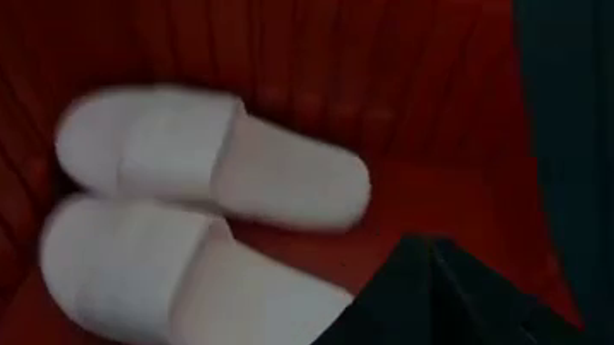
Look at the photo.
Prompt: Would you say the spot at pixel (190, 328) is behind the spot at pixel (498, 229), depth-wise, from the camera's view? Reply YES or NO.
Response: NO

Prompt: Which of the spot at pixel (211, 248) or the spot at pixel (399, 309) is the shorter distance from the camera?
Response: The spot at pixel (399, 309)

Prompt: What's the camera's distance to the spot at pixel (106, 35)?
Response: ~45 cm

